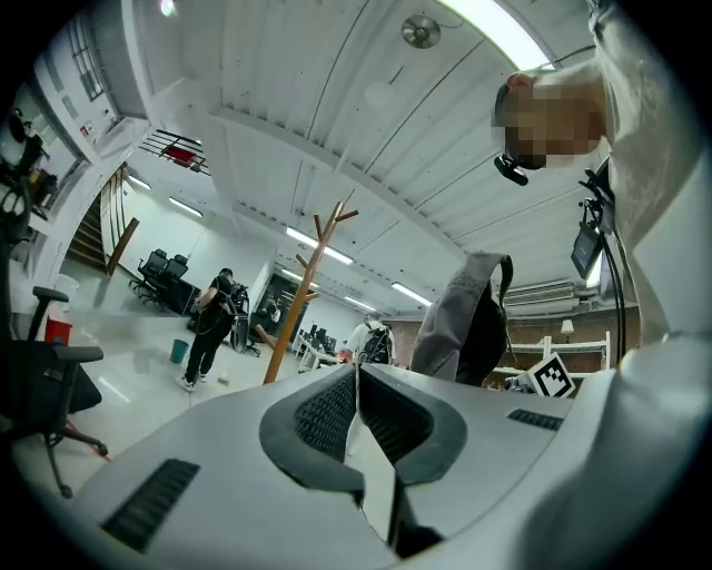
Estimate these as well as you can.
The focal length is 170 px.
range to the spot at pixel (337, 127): 4.1 feet
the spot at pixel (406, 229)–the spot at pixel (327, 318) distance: 11.8 feet
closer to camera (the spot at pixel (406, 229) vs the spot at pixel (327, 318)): The spot at pixel (406, 229)
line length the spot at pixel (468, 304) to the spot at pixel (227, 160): 10.5 feet
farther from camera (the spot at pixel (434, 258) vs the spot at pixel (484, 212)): The spot at pixel (434, 258)
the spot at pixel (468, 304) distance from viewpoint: 0.5 feet
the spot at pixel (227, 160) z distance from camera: 6.0 feet
